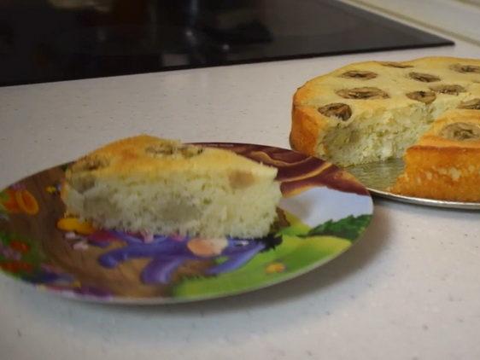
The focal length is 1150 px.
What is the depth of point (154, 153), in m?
0.649
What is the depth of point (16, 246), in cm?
59.4
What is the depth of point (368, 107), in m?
0.758
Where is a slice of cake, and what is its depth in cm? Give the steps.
Position in the image: (172, 188)
Endpoints: (66, 180), (279, 199)
Size in the image = sqrt((279 - 66)^2 + (199 - 180)^2) = 214 px
Actual size ≈ 11.8 cm
Distance from the camera = focal length * actual size / size in the image = 1150 * 11.8 / 214 = 63.4 cm
